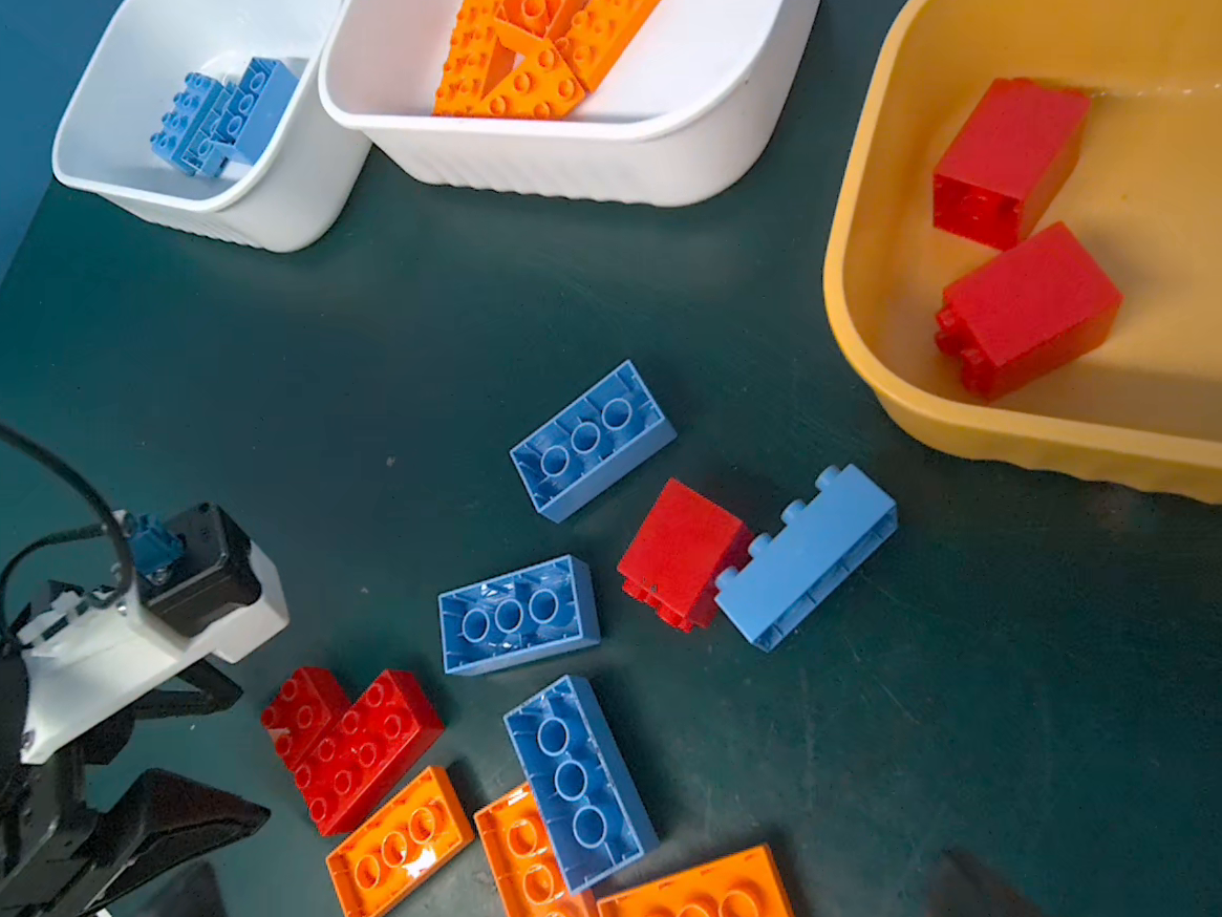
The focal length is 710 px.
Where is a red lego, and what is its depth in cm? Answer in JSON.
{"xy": [691, 539], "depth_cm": 26.1}
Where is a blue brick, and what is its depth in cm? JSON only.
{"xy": [838, 527], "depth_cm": 23.9}
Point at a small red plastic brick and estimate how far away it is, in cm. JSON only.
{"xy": [1012, 155], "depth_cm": 24.6}
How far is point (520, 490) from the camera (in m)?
0.33
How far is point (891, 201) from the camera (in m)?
0.26
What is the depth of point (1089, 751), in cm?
21.9
